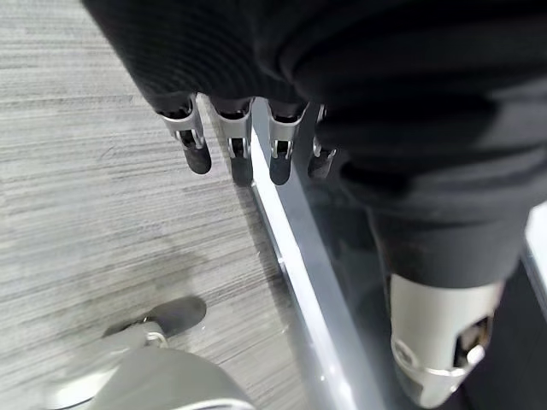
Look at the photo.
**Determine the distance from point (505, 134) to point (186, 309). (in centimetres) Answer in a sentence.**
Going straight from point (505, 134) to point (186, 309) covers 55.6 cm.

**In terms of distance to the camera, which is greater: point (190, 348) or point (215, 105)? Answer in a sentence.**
Of point (190, 348) and point (215, 105), the more distant from the viewpoint is point (190, 348).

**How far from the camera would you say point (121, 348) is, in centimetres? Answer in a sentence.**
The camera is separated from point (121, 348) by 32.0 cm.

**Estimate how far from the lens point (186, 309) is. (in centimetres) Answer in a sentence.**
The camera depth at point (186, 309) is 52.1 cm.

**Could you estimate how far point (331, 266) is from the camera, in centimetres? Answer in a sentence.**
Point (331, 266) sits 50.9 cm from the camera.

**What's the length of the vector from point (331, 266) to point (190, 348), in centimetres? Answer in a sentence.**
From point (331, 266) to point (190, 348) it is 31.0 cm.

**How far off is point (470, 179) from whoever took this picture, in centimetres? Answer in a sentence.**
The range from the camera to point (470, 179) is 5.1 cm.

